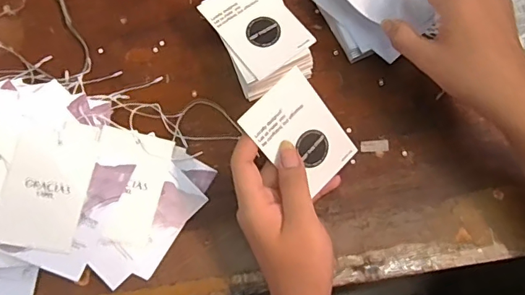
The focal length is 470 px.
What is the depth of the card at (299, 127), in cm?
35.2
